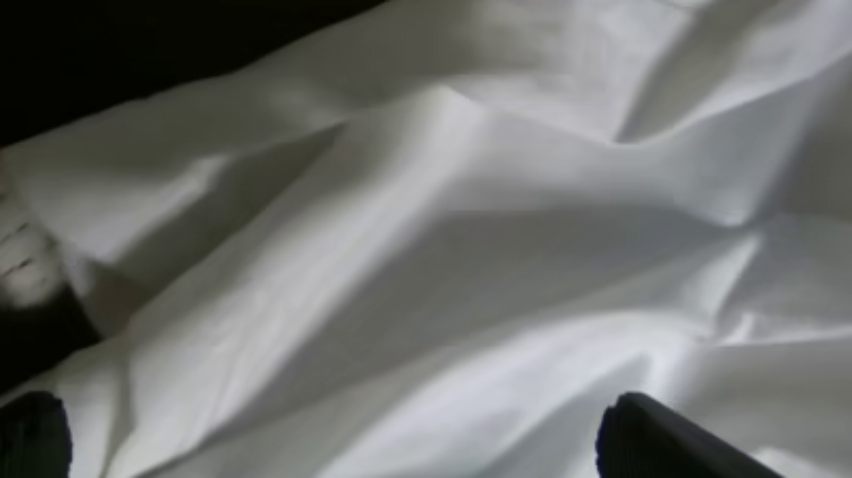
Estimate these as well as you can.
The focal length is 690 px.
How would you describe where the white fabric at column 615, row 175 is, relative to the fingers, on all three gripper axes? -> Travel 61 mm to the right, 8 mm up and 66 mm forward.
